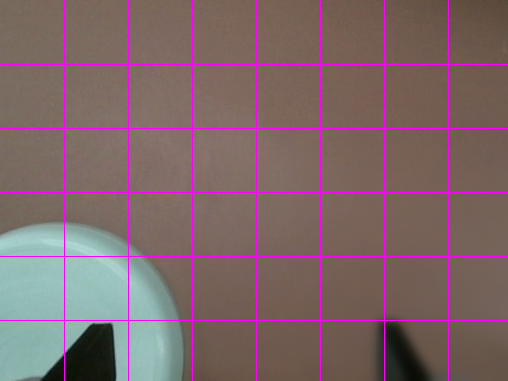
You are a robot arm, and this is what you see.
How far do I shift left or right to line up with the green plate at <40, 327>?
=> Left 14.3 centimeters
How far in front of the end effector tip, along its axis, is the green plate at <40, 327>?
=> About 12.2 centimeters
